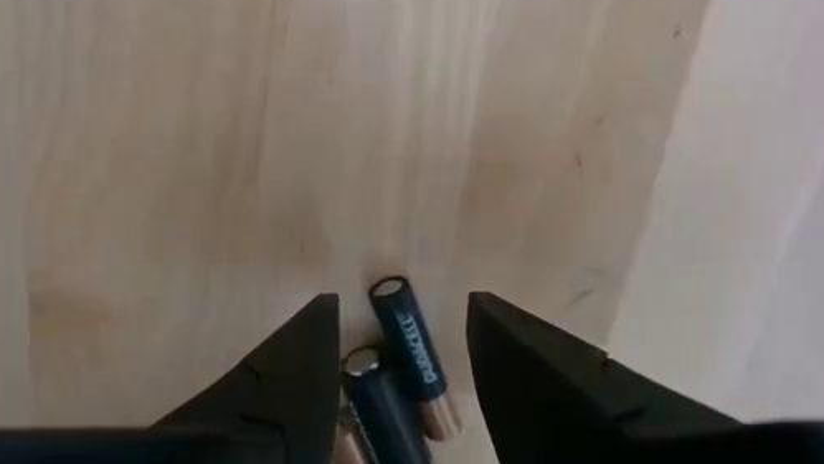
In 3D, how far are the fingertips from the small battery at pixel (x=390, y=294)?
Answer:
1.3 centimeters
